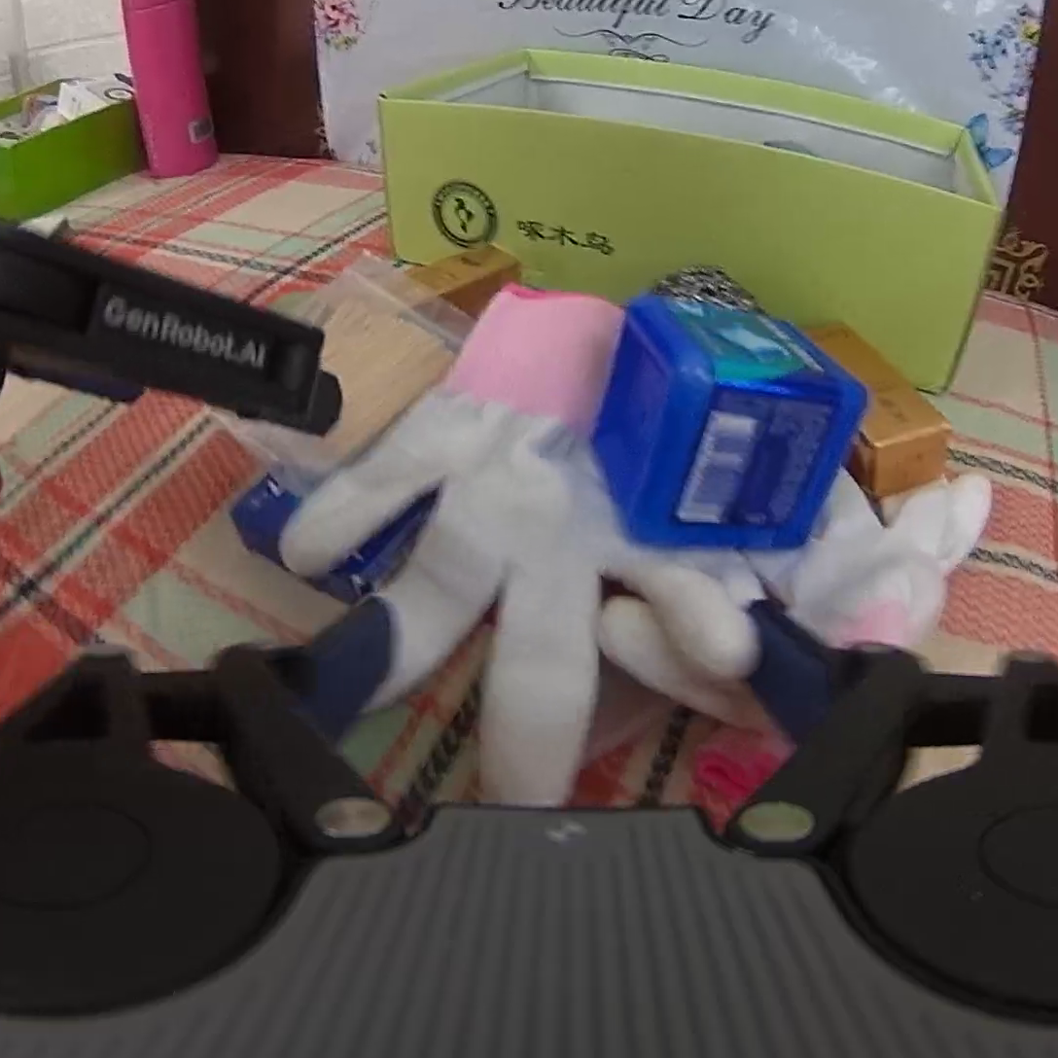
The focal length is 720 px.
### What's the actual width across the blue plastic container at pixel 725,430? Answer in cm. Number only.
6.9

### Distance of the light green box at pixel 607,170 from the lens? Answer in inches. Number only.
11.3

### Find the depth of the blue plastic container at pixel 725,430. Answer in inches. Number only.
6.7

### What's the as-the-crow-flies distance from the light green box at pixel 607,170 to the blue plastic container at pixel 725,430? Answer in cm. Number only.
15.9

